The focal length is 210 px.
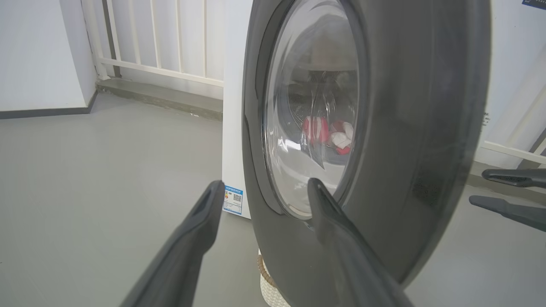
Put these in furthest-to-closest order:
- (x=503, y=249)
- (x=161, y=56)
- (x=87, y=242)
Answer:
(x=161, y=56) → (x=503, y=249) → (x=87, y=242)

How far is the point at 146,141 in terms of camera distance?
0.905 meters

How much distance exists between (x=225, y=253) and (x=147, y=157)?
20.77 inches

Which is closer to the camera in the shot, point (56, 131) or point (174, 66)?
point (56, 131)

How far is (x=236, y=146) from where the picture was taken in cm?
55.6

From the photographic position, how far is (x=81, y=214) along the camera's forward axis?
56.1cm

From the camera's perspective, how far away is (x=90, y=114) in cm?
101.3

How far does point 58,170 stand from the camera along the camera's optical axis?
26.52 inches

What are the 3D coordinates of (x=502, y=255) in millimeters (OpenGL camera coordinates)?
(918, -365, -780)

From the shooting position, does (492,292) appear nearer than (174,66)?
Yes

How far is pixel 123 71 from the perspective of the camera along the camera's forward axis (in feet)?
4.186

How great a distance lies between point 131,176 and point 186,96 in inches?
27.31

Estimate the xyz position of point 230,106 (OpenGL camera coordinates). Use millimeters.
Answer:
(-107, 143, -513)

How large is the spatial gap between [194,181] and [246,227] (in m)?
0.264

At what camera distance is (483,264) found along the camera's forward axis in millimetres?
723

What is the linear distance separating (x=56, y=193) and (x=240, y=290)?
2.068ft

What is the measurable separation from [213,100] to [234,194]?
82.9 centimetres

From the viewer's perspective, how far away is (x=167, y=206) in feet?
2.101

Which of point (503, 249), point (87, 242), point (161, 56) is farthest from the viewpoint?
point (161, 56)

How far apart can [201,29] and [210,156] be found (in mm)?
678

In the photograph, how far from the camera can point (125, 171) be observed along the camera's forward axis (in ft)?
2.392

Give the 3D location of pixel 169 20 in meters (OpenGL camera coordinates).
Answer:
(-0.540, 0.748, -1.044)

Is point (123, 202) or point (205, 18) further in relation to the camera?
point (205, 18)
